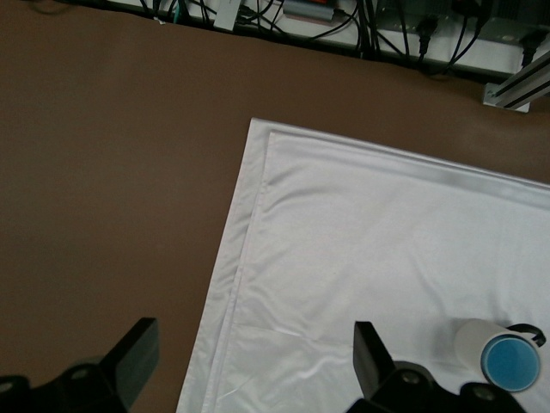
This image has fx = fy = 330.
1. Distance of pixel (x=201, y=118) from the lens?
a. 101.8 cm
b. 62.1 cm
b. 62.1 cm
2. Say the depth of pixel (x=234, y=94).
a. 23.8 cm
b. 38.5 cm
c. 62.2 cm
c. 62.2 cm
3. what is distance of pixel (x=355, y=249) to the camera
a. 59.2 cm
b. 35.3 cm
a. 59.2 cm
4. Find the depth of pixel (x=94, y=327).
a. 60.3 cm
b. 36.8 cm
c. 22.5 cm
a. 60.3 cm
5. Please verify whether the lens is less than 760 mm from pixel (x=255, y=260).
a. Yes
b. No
a. Yes
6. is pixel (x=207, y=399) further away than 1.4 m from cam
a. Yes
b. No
b. No
